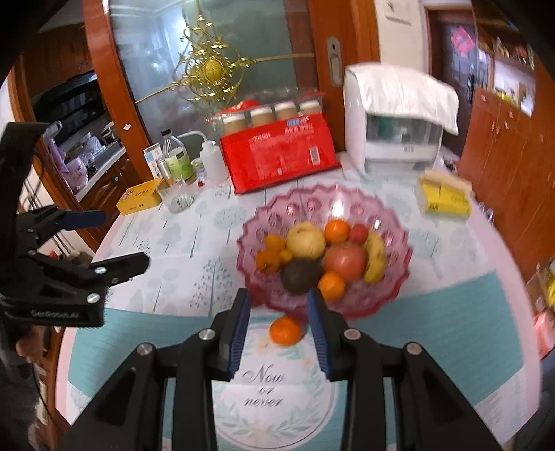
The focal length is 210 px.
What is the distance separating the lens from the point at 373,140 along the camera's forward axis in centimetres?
42.1

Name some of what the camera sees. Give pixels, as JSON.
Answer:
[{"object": "pink glass bowl", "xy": [392, 226]}]

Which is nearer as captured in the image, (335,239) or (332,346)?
(332,346)

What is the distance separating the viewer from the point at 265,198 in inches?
20.40

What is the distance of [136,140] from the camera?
22.96 inches

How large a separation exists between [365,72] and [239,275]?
0.496 m

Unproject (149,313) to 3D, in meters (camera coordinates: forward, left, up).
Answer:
(0.343, 0.254, -0.148)

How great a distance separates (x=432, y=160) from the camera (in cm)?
44.0

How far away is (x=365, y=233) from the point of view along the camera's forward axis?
310 mm

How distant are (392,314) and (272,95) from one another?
645 mm

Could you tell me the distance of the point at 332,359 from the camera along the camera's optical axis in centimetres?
6.7

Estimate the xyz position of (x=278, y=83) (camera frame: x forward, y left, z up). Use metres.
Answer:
(0.512, 0.001, 0.466)

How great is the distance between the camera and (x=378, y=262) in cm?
28.7

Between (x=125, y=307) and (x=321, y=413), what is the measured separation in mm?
424

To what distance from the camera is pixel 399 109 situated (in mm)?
333

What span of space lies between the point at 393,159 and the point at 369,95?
17.5 cm

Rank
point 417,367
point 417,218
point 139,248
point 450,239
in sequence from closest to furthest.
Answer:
point 417,367 < point 450,239 < point 417,218 < point 139,248

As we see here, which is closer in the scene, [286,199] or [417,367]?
[417,367]
